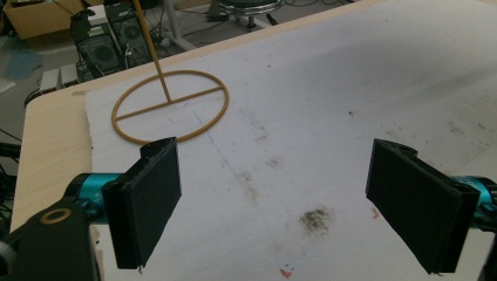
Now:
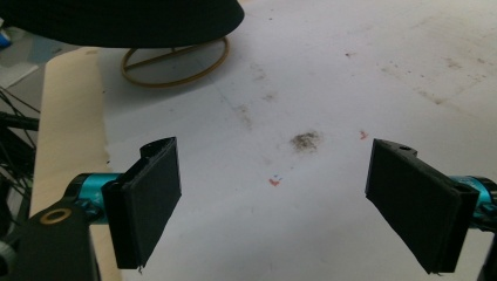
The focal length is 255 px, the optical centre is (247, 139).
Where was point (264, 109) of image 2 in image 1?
[269, 177]
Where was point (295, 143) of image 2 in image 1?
[305, 222]
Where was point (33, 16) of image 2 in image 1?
moved
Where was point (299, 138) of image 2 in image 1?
[309, 216]
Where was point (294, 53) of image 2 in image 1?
[296, 108]
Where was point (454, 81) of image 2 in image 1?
[459, 149]
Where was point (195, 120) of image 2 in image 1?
[195, 188]
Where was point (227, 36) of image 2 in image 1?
[226, 84]
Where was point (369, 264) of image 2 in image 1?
out of view
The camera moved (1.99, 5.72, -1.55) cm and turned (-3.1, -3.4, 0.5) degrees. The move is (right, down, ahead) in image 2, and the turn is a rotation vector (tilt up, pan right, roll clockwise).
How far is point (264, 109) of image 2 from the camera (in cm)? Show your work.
Same point in image 1: (269, 177)
Lens distortion: small
With the camera's turn undone = (269, 177) rotated by (3.1, 3.4, -0.5) degrees = (284, 163)
Shift in y = 163 - 109 = 54 px
Pixels from centre = 163 - 139 = 24 px
Depth = (focal length * move down - pixels from centre * move ahead) / shift = (255 * 5.72 - 24 * (-1.55)) / 54 = (1458.6 - (-37.2)) / 54 = 1495.8 / 54 = 27.7 cm
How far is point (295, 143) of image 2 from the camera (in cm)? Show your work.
Same point in image 1: (305, 222)
Lens distortion: small
With the camera's turn undone = (305, 222) rotated by (3.1, 3.4, -0.5) degrees = (321, 208)
Shift in y = 208 - 143 = 65 px
Pixels from centre = 208 - 139 = 69 px
Depth = (focal length * move down - pixels from centre * move ahead) / shift = (255 * 5.72 - 69 * (-1.55)) / 65 = (1458.6 - (-106.95)) / 65 = 1565.55 / 65 = 24.1 cm
